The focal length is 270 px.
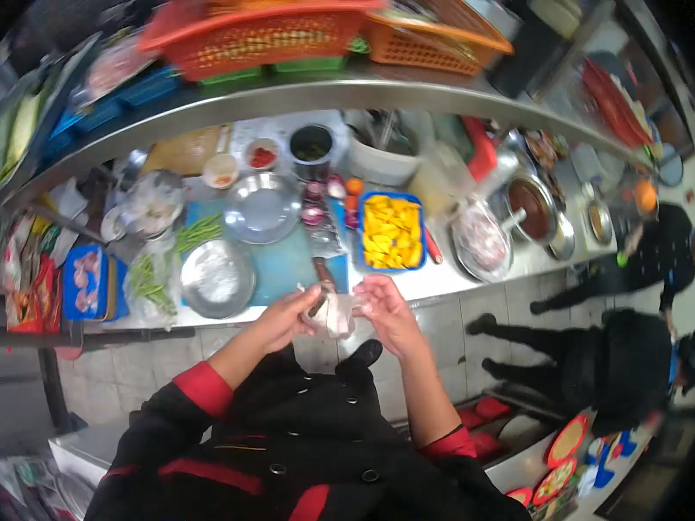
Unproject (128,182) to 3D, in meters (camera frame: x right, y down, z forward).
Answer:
(-0.764, -0.281, 0.677)

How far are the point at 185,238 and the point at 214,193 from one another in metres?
0.159

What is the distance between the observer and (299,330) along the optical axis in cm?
46.6

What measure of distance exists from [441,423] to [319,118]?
840mm

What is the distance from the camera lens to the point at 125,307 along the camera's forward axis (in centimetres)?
55.7

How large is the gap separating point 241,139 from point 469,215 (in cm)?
70.5

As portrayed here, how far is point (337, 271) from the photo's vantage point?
0.659 m

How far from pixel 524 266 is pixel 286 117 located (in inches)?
36.30

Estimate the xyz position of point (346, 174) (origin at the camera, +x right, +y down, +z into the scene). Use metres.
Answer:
(-0.001, -0.246, 0.737)

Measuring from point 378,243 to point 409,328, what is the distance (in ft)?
1.023

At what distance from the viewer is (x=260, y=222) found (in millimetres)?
650

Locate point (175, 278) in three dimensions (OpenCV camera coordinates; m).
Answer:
(-0.470, 0.050, 0.627)

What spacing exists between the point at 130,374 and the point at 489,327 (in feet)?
7.865

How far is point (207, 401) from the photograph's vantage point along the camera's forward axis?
33.2 cm

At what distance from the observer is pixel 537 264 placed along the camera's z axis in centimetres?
77.9

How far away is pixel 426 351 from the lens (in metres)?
0.406

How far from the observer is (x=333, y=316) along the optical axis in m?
0.406

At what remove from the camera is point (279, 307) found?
0.422m
